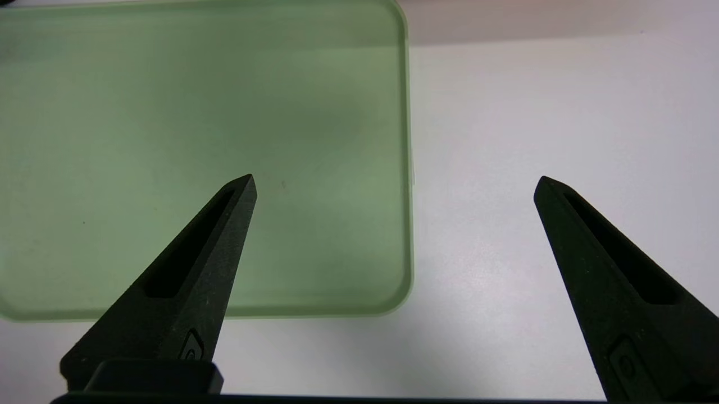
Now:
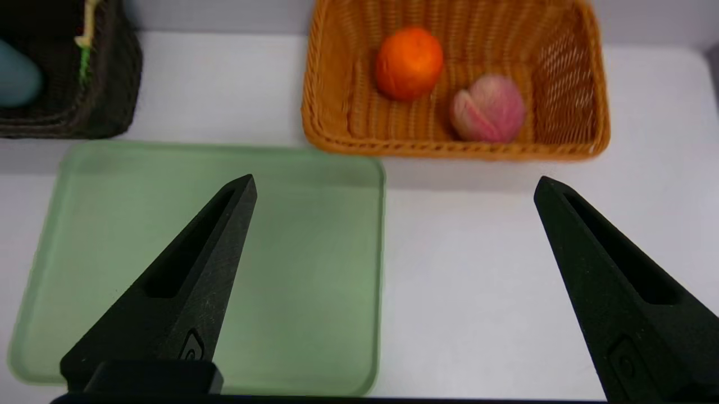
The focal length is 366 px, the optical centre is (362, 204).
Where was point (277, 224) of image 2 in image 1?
[267, 109]
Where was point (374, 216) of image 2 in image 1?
[396, 88]
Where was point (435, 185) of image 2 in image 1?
[477, 35]
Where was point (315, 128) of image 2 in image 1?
out of view
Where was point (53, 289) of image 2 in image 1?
[8, 217]
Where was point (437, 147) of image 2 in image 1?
out of view
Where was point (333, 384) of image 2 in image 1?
[362, 295]
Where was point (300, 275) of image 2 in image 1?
[306, 173]
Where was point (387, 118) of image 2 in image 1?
out of view
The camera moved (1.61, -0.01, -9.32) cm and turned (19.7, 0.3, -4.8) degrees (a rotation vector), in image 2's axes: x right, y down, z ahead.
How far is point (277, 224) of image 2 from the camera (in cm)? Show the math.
In image 1: (267, 109)
Lens distortion: small
Corrected for the turn = (267, 109) rotated by (-19.7, -0.3, 4.8) degrees = (271, 229)
Shift in x = 271 - 277 = -6 px, too small to triangulate
Depth by eye ≈ 41.2 cm
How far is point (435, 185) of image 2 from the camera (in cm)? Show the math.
In image 1: (477, 35)
Lens distortion: small
Corrected for the turn = (477, 35) rotated by (-19.7, -0.3, 4.8) degrees = (473, 180)
Shift in x = 473 - 435 = 38 px
Pixels from centre = 473 - 362 = 111 px
Depth = (focal length * move right - pixels from centre * move ahead) / shift = (366 * 1.61 - 111 * (-9.32)) / 38 = (589.26 - (-1034.52)) / 38 = 1623.78 / 38 = 42.7 cm
